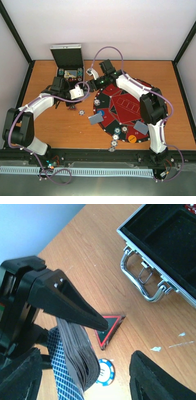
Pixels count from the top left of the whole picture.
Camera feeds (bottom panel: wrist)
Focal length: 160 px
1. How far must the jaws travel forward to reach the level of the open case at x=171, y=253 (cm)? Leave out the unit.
18.4
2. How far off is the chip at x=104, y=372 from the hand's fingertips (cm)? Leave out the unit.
17.7
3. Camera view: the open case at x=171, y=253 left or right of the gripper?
right
